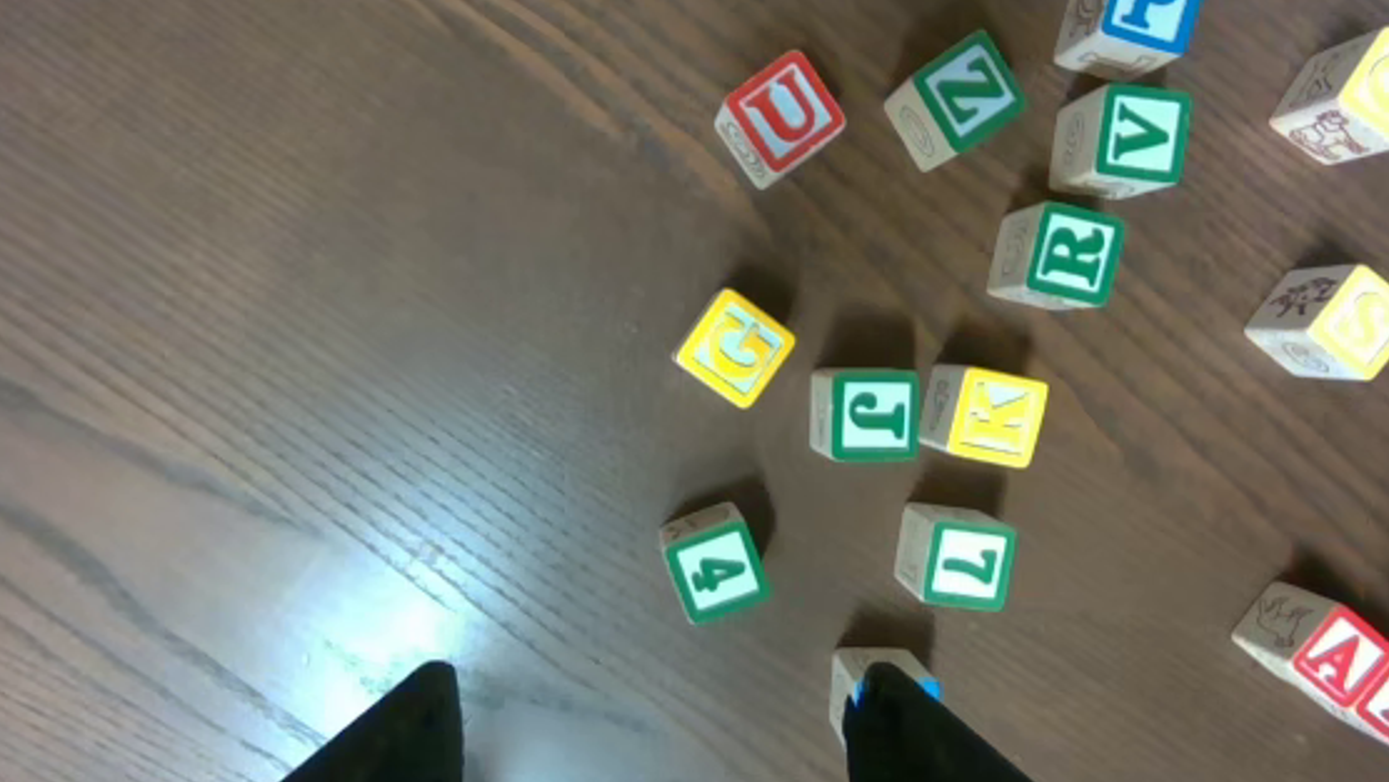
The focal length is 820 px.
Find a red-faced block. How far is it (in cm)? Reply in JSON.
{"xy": [780, 118], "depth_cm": 26.1}
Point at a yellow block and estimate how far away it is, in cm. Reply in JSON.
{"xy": [735, 348], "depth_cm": 26.8}
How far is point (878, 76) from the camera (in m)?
0.290
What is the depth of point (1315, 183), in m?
0.299
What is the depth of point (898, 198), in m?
0.294
